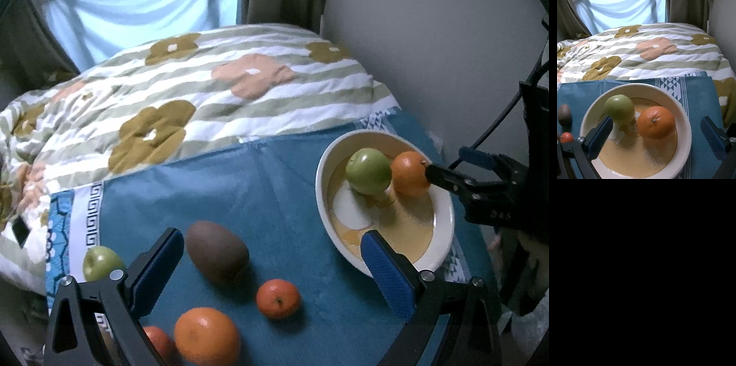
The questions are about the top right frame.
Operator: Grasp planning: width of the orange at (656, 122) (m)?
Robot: 0.06m
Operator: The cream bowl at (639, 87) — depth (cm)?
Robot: 21cm
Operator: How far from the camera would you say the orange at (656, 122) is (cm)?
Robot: 13cm
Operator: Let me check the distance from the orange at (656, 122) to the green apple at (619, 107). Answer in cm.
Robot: 7cm
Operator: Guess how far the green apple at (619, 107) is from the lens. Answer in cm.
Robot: 16cm
